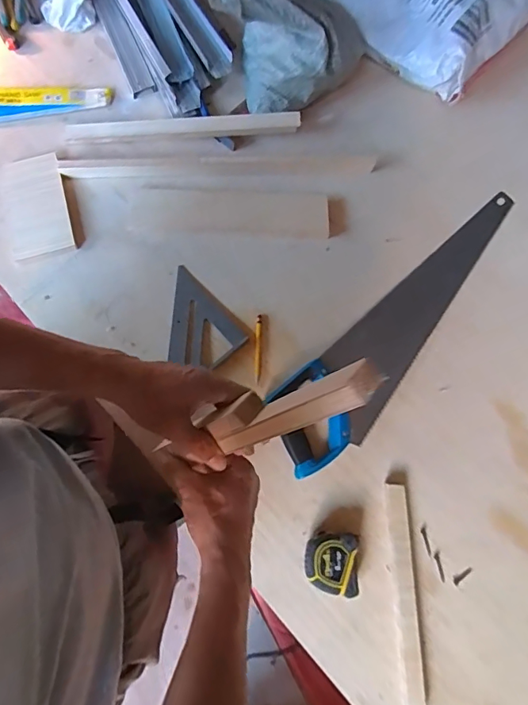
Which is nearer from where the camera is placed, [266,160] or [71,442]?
[71,442]

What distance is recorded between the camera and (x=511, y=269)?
2.701ft

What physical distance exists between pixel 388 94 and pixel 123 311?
68.0cm

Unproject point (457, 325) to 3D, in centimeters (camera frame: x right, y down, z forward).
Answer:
(30.7, -5.5, 79.7)

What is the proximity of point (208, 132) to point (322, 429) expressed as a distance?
1.852 feet

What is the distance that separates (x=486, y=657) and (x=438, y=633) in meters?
0.061

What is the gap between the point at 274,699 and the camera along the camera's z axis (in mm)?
1383

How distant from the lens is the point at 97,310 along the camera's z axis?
2.441 ft

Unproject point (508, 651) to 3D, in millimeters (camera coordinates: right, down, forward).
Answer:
(302, 368, 705)

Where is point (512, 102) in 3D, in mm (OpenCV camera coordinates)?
(476, -495, 892)

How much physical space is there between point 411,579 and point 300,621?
0.159 meters

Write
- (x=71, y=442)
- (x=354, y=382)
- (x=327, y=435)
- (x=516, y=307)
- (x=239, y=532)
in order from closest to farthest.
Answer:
(x=354, y=382) → (x=239, y=532) → (x=71, y=442) → (x=327, y=435) → (x=516, y=307)

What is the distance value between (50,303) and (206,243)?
29.0 centimetres

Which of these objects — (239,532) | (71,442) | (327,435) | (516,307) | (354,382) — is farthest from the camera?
(516,307)

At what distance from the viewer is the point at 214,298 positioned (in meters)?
0.774

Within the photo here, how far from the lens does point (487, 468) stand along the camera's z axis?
0.760 metres

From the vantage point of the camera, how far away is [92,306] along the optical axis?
0.744 metres

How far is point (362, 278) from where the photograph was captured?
806mm

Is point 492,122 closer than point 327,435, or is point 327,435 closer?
point 327,435

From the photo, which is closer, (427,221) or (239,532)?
(239,532)

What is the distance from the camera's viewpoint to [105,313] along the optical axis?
74.4 cm

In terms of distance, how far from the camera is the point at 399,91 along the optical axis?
89.0 centimetres

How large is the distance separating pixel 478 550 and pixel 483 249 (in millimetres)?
470
